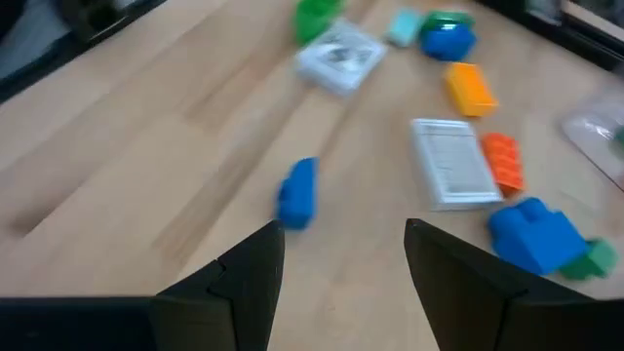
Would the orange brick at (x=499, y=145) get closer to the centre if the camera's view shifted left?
No.

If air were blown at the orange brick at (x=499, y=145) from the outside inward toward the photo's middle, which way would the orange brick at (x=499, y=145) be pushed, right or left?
Left.

